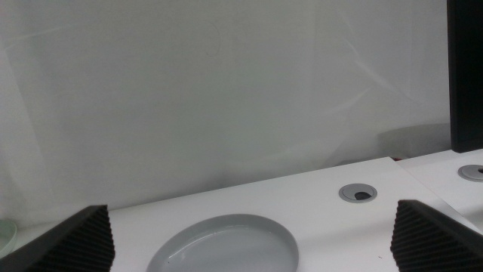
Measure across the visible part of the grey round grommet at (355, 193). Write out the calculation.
Physical size ≈ 5.6 cm
Opposite edges: (339, 193), (376, 193)
Size in the image = 376 − 339 = 37 px
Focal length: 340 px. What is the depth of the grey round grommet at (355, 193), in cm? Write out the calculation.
Distance from the camera = focal length × physical size ÷ size in the image = 340 × 5.6 ÷ 37 = 51.5 cm
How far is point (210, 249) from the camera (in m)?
0.460
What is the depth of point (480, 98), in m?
0.409
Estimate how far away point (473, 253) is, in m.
0.081
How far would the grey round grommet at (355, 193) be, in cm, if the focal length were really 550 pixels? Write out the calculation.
Distance from the camera = focal length × physical size ÷ size in the image = 550 × 5.6 ÷ 37 = 83.2 cm
